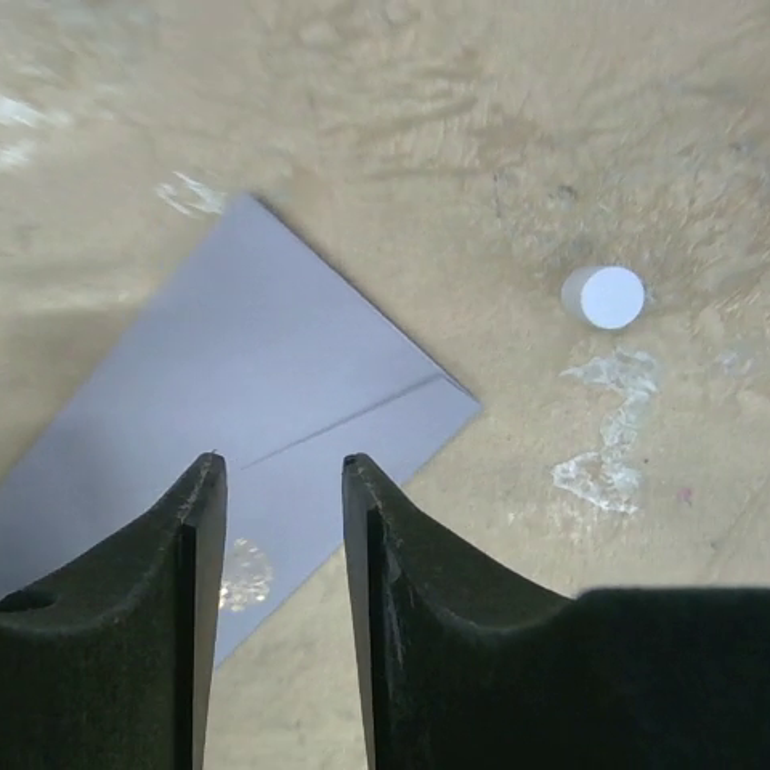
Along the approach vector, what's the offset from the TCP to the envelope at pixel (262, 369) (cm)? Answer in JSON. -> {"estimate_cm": 9.7}
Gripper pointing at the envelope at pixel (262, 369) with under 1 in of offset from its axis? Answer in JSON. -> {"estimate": false}
